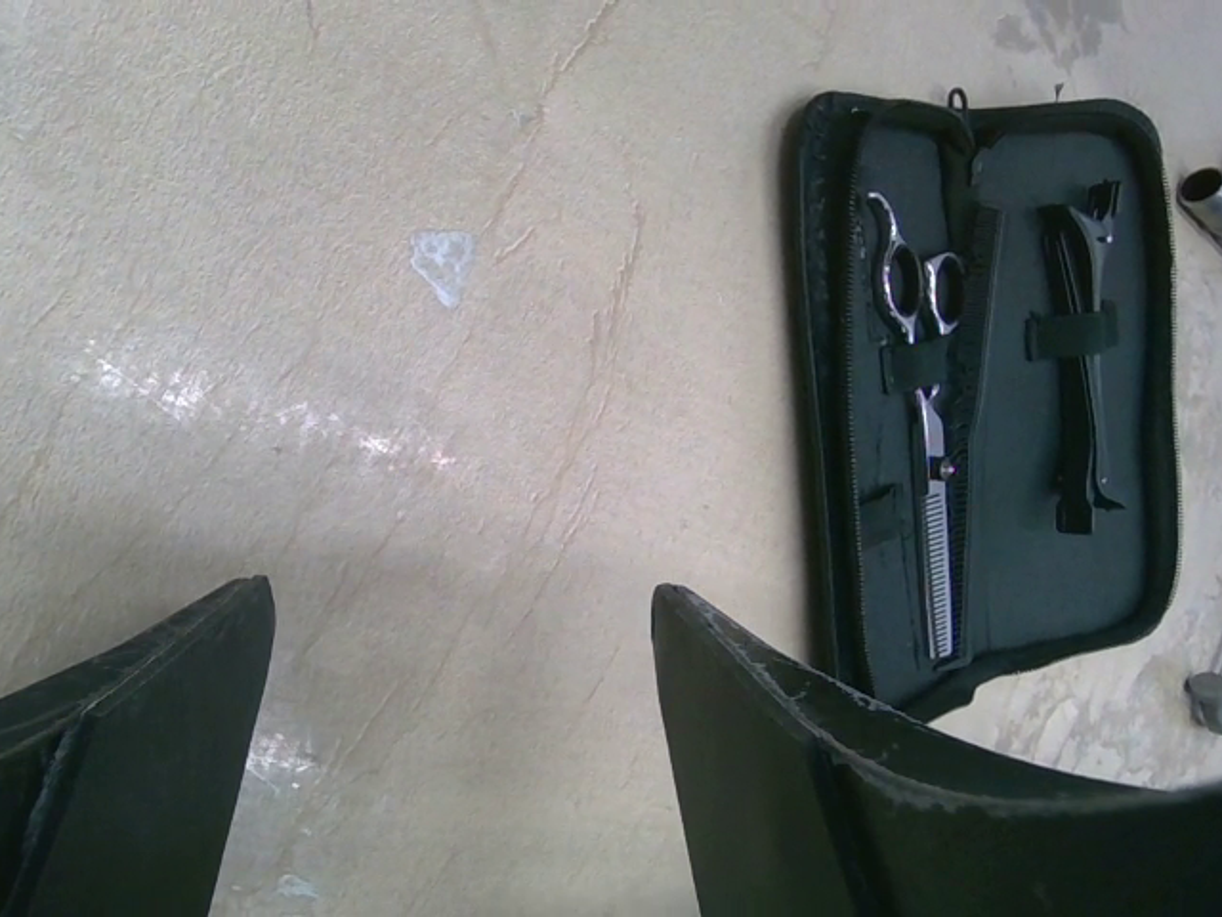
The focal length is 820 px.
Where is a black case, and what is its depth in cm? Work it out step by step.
Position in the image: (1060, 593)
Edge pixels: (980, 108), (997, 676)
Size in pixels = √((997 - 980)² + (676 - 108)²) = 568 px
Physical size ≈ 21.2 cm
Distance from the camera = focal length × physical size / size in pixels = 820 × 21.2 / 568 = 30.6 cm
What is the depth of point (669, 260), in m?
0.22
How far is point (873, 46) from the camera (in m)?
0.27
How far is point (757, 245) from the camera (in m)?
0.24
